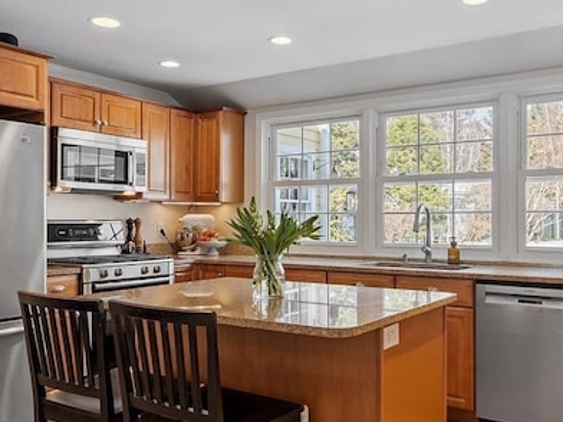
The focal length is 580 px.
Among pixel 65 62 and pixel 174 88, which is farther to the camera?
pixel 174 88

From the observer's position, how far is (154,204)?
17.4 feet

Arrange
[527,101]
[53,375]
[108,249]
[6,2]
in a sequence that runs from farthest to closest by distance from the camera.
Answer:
[108,249] → [527,101] → [6,2] → [53,375]

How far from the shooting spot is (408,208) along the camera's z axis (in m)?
4.54

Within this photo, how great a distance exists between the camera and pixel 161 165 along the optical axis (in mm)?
4981

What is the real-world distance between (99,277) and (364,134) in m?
2.30

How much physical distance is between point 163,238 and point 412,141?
7.84ft

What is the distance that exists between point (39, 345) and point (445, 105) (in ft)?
11.0

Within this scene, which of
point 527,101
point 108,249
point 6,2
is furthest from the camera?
point 108,249

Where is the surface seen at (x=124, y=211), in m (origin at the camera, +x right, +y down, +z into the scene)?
(-1.34, 0.01, 5.06)

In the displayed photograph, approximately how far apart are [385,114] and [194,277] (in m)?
2.07

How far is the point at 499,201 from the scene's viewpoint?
4085mm

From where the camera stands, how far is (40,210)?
3456 mm

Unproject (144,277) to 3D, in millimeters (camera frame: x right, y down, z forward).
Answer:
(-1007, 495, 4358)

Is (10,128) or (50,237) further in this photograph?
(50,237)

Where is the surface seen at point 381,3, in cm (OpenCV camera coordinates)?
(54, -111, 315)

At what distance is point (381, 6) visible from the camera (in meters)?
3.19

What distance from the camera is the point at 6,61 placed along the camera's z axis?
335 centimetres

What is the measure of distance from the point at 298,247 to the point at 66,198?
6.30 ft

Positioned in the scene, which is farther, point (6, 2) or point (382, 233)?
point (382, 233)

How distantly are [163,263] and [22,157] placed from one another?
4.80 feet

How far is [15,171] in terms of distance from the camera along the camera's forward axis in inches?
131

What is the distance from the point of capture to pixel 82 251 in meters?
4.66
